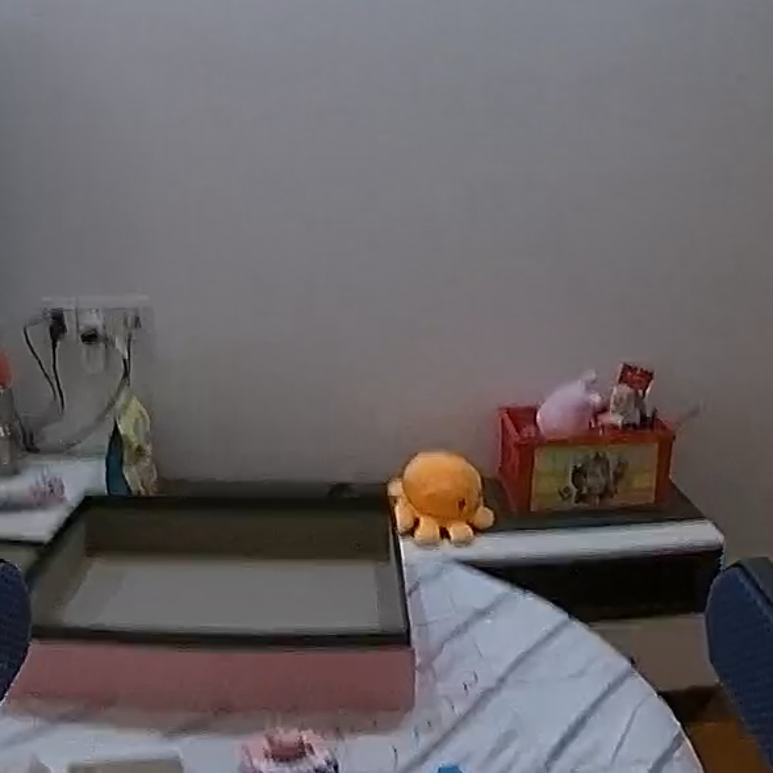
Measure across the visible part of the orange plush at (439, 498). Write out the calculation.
Actual span ≈ 15.8 cm
Opposite edges: (430, 453), (448, 539)
Apparent span = sqrt((448 - 430)^2 + (539 - 453)^2) = 88 px
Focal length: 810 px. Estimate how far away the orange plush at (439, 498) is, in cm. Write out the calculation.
Depth = focal length * actual span / apparent span = 810 * 15.8 / 88 = 145.4 cm
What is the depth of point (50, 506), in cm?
141.3
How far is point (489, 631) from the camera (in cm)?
56.0
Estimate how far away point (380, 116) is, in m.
1.579
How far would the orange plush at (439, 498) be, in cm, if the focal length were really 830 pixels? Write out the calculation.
Depth = focal length * actual span / apparent span = 830 * 15.8 / 88 = 149.0 cm
